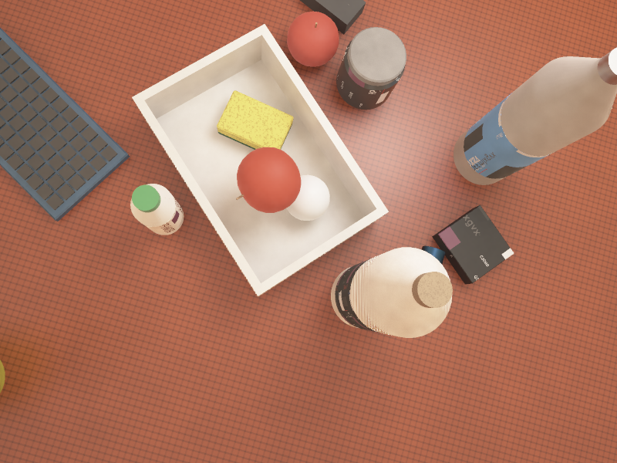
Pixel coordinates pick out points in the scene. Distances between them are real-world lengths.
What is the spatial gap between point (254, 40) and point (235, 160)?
0.163 m

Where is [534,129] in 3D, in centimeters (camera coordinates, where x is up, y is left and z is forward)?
(11.2, -24.7, 58.2)

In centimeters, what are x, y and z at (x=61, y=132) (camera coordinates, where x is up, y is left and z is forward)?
(13.4, 33.5, 72.2)

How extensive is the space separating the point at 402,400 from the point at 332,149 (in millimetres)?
358

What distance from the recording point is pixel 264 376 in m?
0.720

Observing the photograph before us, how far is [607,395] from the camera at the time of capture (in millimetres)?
762

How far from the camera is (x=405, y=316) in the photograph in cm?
48.1

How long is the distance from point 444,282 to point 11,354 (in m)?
0.572

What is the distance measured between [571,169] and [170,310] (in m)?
0.623

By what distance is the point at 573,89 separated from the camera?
0.526 metres

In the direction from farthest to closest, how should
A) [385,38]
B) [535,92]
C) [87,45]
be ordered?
[87,45] → [385,38] → [535,92]

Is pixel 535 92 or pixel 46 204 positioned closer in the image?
pixel 535 92

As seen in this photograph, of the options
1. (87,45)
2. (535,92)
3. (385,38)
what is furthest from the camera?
(87,45)

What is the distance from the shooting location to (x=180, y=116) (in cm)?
75.5

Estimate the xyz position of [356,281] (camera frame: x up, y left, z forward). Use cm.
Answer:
(-5.3, -5.1, 56.2)

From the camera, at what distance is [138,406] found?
699 millimetres

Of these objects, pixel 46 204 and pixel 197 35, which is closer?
pixel 46 204

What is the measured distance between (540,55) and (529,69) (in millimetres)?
31

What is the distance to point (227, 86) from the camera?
2.519 ft

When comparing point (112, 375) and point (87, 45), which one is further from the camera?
point (87, 45)

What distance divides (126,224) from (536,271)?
589 millimetres

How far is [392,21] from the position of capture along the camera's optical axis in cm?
81.0

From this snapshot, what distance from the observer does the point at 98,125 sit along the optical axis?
732 mm
